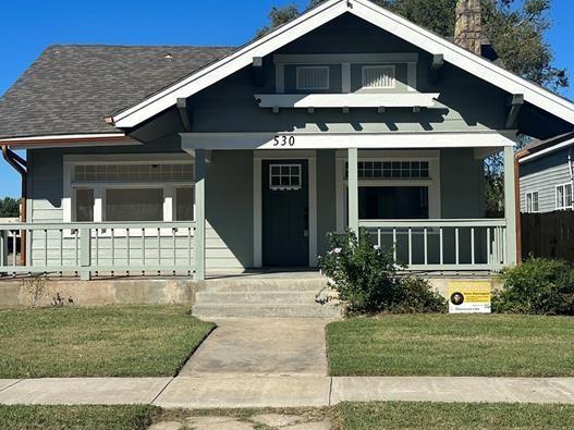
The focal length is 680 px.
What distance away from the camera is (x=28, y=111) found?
14.4m

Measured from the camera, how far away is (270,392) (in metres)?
6.62

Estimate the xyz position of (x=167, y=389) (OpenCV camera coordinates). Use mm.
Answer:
(-1187, 1725, 6713)

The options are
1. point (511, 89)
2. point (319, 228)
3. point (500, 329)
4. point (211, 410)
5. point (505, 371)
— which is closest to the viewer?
point (211, 410)

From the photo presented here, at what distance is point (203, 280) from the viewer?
1176cm

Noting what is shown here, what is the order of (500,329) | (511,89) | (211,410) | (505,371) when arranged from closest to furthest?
(211,410) → (505,371) → (500,329) → (511,89)

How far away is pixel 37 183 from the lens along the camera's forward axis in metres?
14.2

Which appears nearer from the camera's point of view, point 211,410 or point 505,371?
point 211,410

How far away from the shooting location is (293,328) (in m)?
9.97

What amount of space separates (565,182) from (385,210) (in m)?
10.5

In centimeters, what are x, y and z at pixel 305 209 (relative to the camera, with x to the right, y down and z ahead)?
(38, -11, 1402)

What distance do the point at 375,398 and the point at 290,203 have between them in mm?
8131

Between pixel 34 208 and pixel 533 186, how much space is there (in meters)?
18.6

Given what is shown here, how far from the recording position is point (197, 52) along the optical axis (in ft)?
57.0

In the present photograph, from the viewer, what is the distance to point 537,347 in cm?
825

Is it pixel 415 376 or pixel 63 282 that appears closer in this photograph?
pixel 415 376

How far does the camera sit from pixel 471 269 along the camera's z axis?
11798 millimetres

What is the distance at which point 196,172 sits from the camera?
38.8 ft

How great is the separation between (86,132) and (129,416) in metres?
8.78

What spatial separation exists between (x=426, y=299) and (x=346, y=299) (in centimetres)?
138

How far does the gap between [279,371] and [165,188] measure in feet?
24.1

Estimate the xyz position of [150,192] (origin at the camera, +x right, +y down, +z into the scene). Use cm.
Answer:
(-286, -48, 1415)

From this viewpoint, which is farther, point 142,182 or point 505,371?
point 142,182
